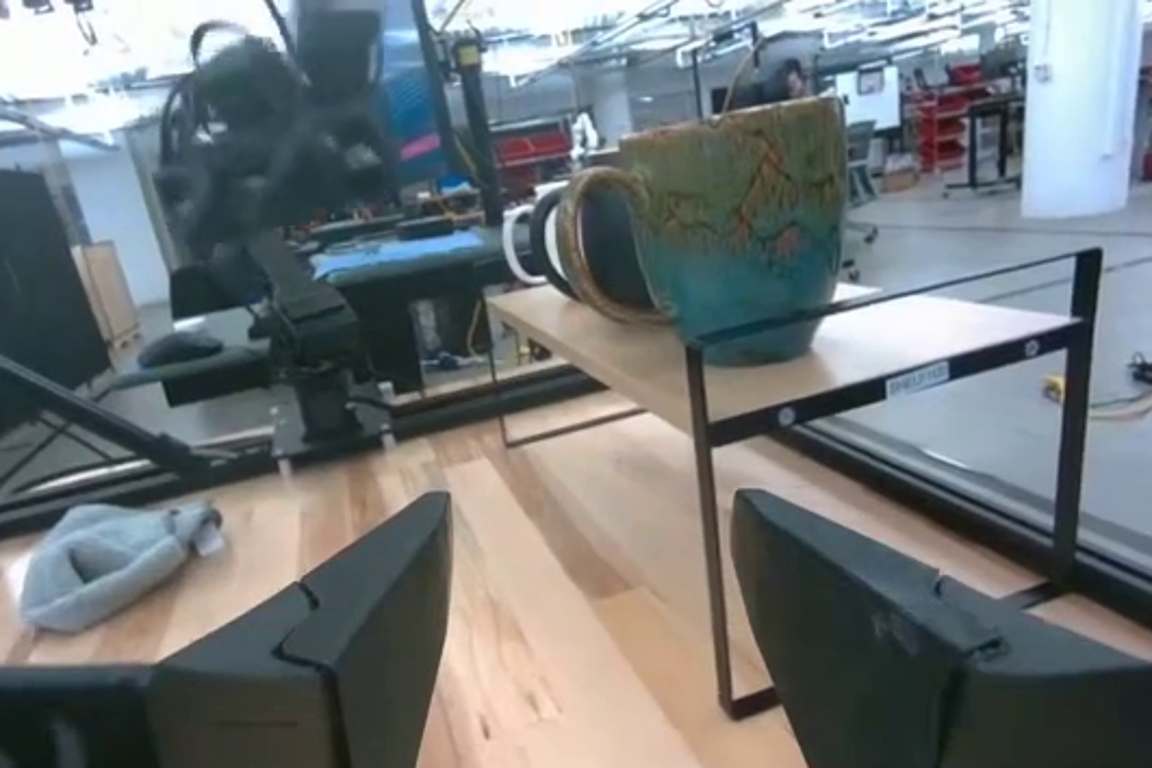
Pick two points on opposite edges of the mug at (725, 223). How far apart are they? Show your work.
Actual span ≈ 12.6 cm
Endpoints: (562, 260), (845, 196)
Span in pixels = √((845 - 562)² + (260 - 196)²) = 290 px
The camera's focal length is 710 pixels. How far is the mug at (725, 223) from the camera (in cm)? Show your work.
Depth = focal length · actual span / span in pixels = 710 · 12.6 / 290 = 30.8 cm
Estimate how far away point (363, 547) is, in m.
0.08
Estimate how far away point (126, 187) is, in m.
3.96
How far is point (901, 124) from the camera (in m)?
4.86
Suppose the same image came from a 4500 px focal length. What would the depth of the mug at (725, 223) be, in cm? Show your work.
Depth = focal length · actual span / span in pixels = 4500 · 12.6 / 290 = 195.5 cm
